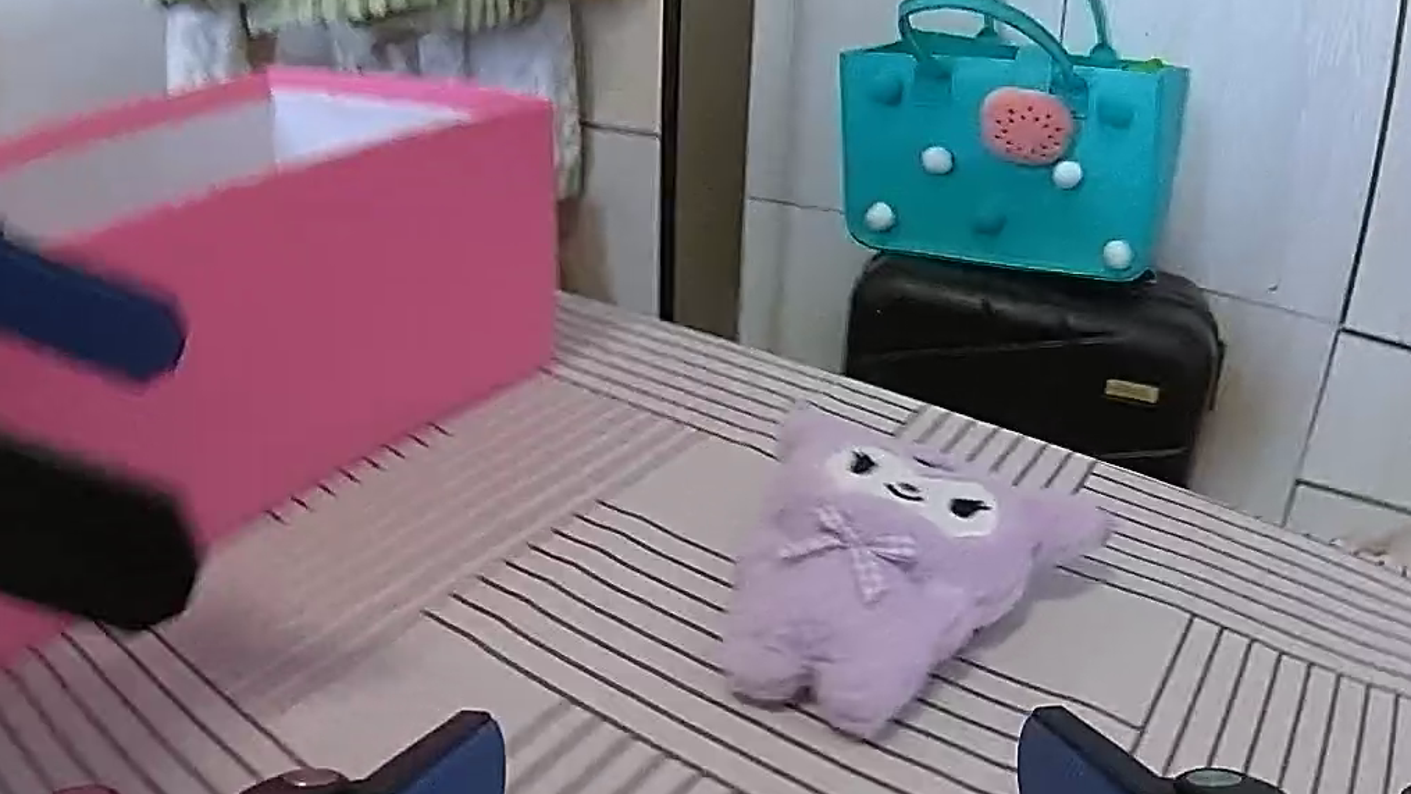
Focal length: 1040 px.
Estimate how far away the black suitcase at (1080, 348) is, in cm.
96.8
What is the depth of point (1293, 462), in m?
1.07
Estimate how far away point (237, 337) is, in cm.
27.8
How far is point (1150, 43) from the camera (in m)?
0.93
